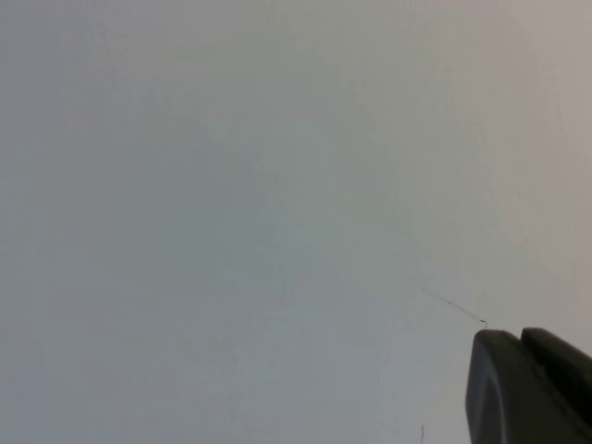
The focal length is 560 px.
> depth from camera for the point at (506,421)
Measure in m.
About 0.079m from the camera.
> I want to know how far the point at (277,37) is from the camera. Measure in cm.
Depth: 35.4cm.
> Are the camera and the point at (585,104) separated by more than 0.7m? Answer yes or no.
no
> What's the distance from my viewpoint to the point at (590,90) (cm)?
Close to 35.7cm.
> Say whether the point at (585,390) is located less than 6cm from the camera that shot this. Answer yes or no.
no
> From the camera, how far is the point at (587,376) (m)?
The camera is 0.090m from the point at (587,376).
